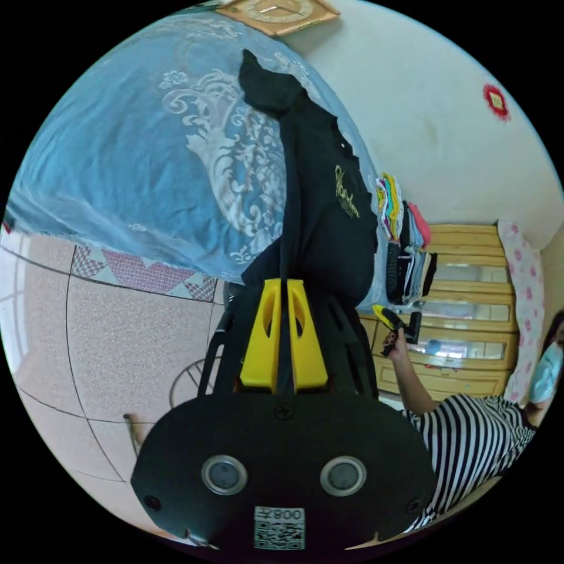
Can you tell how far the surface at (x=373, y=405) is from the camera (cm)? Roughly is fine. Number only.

5

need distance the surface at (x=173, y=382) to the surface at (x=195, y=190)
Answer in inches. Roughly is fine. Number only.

39

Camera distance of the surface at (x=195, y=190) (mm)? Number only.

174

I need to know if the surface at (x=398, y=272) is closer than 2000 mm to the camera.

yep

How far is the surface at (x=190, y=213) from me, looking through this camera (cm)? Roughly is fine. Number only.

18

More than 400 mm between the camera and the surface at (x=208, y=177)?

nope

